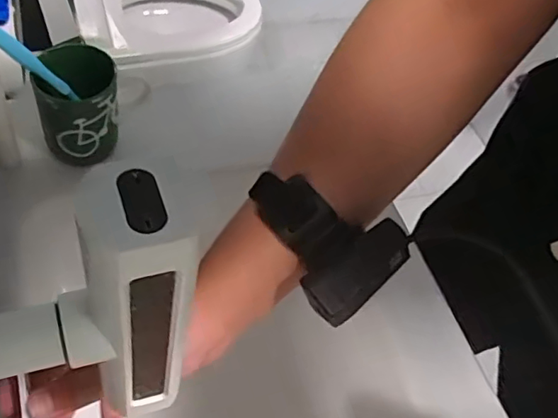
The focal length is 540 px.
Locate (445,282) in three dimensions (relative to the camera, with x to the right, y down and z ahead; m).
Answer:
(0.175, 0.081, 0.621)

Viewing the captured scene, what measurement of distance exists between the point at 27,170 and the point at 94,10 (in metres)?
1.07

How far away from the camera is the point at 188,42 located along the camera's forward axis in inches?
50.75

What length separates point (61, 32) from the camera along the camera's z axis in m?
1.65

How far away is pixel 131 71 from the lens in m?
1.20

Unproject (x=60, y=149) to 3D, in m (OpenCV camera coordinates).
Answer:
(-0.221, -0.060, 0.513)

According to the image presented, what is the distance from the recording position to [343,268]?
1.118 ft

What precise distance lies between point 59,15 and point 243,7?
63.4 cm

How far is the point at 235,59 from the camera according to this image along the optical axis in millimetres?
1368

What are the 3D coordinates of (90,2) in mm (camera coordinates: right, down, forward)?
(-519, -569, 1419)

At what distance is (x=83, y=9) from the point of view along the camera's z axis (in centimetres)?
142.3

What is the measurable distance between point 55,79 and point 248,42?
0.94m

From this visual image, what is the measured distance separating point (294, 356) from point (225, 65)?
3.207ft

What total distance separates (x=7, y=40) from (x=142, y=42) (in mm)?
884

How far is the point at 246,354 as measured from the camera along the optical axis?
53.0 cm

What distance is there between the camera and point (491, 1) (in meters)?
0.33

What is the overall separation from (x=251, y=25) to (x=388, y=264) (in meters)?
1.13

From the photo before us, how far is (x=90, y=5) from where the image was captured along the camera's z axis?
1423mm
